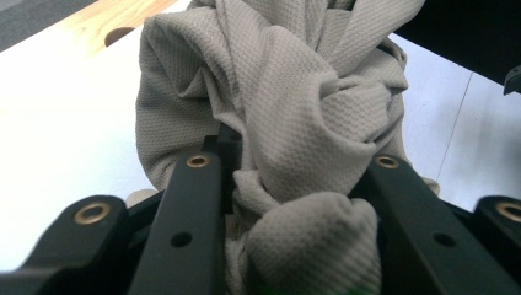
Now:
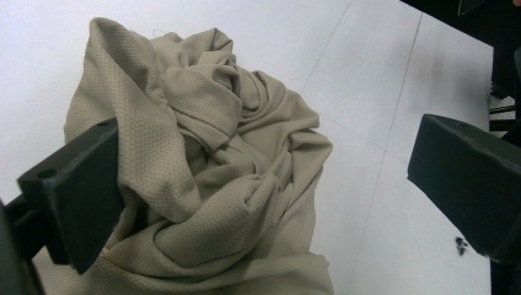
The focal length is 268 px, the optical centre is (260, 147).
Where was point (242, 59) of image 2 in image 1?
hidden
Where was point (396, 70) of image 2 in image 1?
[441, 133]
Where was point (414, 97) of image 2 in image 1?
[459, 161]
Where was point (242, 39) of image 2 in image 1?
hidden
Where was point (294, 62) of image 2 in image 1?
hidden
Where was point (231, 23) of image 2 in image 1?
hidden
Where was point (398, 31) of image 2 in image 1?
[446, 92]
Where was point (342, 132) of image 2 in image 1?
hidden
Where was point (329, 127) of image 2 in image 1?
hidden
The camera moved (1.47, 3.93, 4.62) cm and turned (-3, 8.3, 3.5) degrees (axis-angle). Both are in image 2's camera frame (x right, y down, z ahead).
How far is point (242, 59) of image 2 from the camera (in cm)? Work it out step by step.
In image 1: hidden, so can't triangulate
Depth by eye ≈ 24.9 cm
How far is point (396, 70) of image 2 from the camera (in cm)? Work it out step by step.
In image 1: (441, 133)
Lens distortion: small
Without the rotation = (441, 133) rotated by (3, -8.3, -3.5) degrees = (388, 111)
Disparity in y = 111 - 70 = 41 px
Pixels from centre = 111 - 147 = -36 px
Depth = (focal length * move down - pixels from centre * move ahead) / disparity = (268 * 3.93 - (-36) * 4.62) / 41 = (1053.24 - (-166.32)) / 41 = 1219.56 / 41 = 29.7 cm
